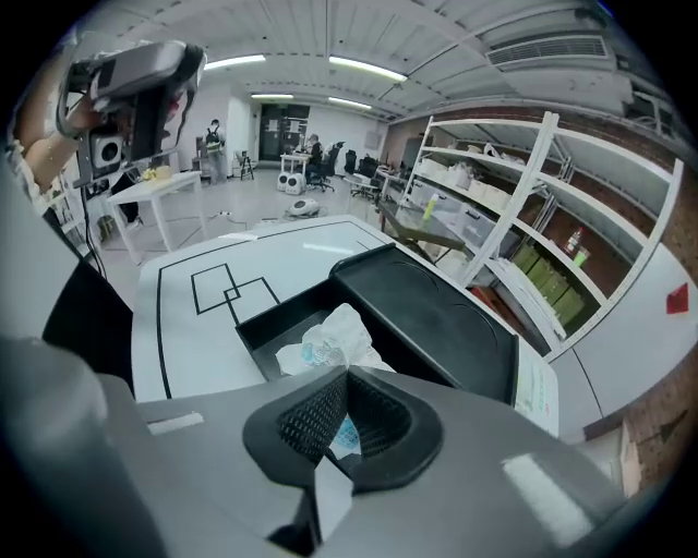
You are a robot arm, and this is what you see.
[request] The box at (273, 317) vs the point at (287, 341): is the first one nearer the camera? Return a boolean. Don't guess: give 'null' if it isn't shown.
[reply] True
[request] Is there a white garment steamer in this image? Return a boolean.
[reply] False
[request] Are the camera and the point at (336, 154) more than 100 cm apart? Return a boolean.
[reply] True
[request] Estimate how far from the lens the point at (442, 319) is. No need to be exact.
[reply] Approx. 17 cm.
